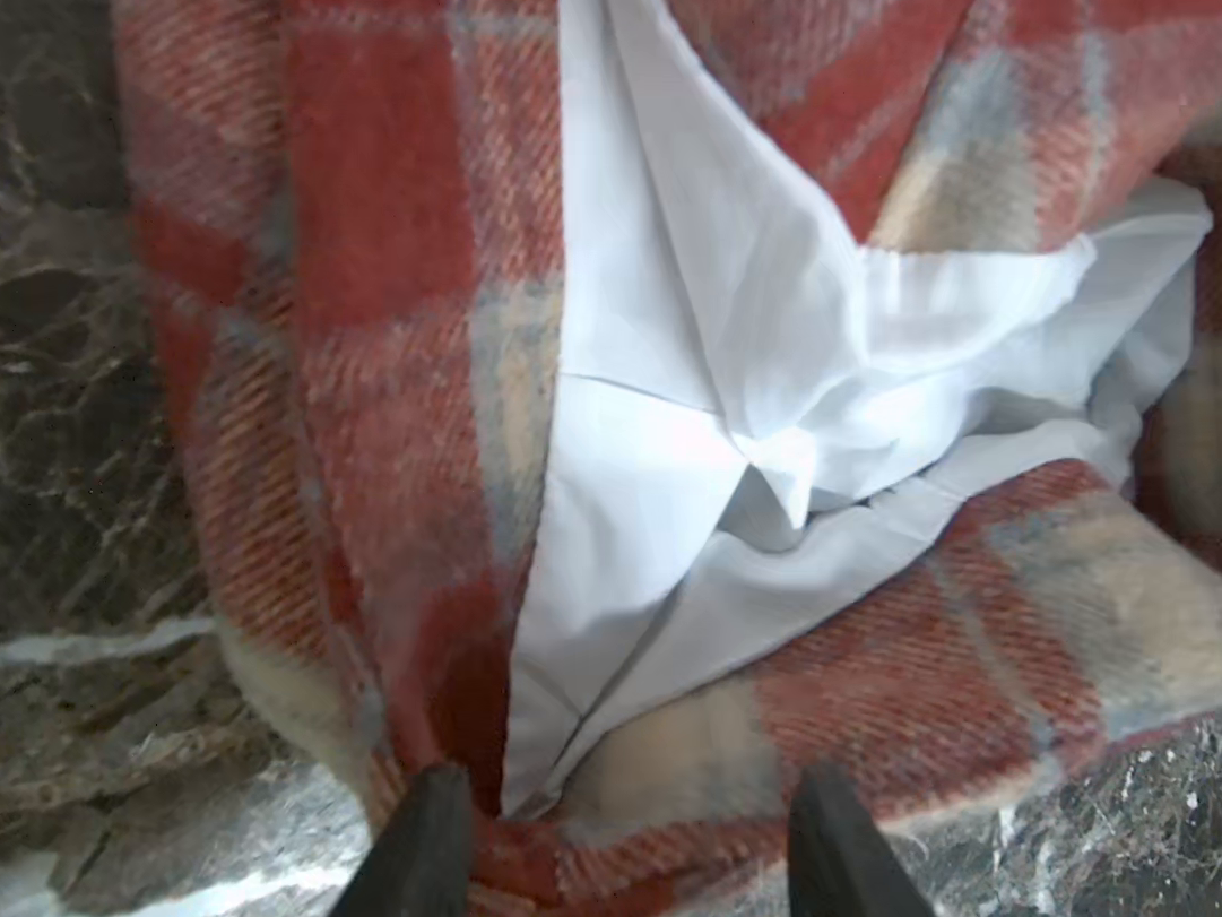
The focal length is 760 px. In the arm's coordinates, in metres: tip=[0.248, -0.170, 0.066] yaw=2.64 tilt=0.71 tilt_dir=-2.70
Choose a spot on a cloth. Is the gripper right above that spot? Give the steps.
Cloth: at (987, 34)
Spot straight below the gripper: (534, 731)
Error right in the picture ≈ 0.043 m
Error up in the picture ≈ 0.093 m
Picture right, in the arm's axes = (cos(yaw), sin(yaw)) = (cos(2.64), sin(2.64)) = (-0.877, 0.481)
Picture up, in the arm's axes = (-sin(yaw), cos(yaw)) = (-0.481, -0.877)
Move = error right · picture right + error up · picture up = 0.043 · (-0.877, 0.481) + 0.093 · (-0.481, -0.877) = (-0.082, -0.061) m
New position = tip + move = (0.248, -0.170) + (-0.082, -0.061) = (0.166, -0.231) m
Length of the move = √((-0.082)² + (-0.061)²) = 0.102 m
Lined up (within 0.02 m)? 0.102 ≥ 0.02, so no
